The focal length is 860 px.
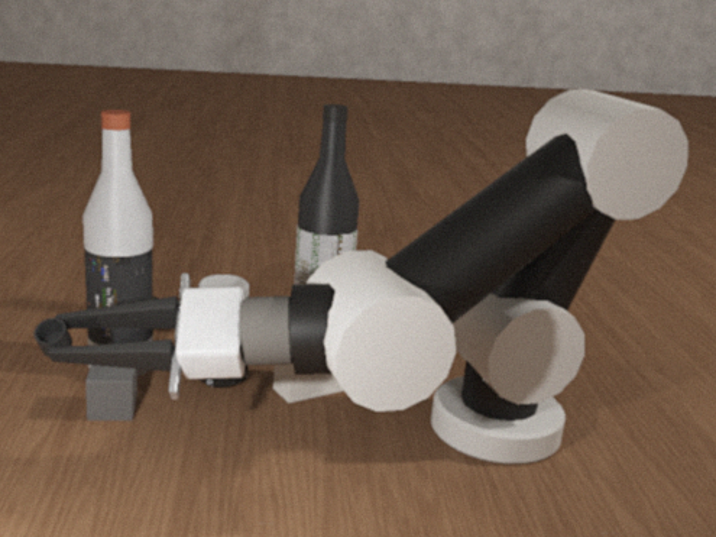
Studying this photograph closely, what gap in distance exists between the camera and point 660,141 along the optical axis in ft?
2.645

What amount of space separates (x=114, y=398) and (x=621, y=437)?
0.543 metres

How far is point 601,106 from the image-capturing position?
822 mm

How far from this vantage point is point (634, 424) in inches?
38.52

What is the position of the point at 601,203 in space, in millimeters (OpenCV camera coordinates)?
(222, -60, 810)

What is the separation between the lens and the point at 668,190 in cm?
82.8

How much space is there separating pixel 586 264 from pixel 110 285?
502 millimetres

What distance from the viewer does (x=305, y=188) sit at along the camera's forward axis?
3.477 feet

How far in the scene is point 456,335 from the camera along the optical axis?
2.957ft

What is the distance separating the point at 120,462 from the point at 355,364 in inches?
11.06

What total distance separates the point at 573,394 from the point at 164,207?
35.88 inches

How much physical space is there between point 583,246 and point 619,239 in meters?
0.867

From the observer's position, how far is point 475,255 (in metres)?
0.750

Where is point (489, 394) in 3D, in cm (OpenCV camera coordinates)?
(13.3, 12.8, 88.4)

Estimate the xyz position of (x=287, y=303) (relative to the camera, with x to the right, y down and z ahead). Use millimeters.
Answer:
(-61, 30, 733)

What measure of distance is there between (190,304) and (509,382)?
1.062 ft

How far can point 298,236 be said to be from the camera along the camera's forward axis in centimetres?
107.8

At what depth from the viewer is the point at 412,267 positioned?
738mm
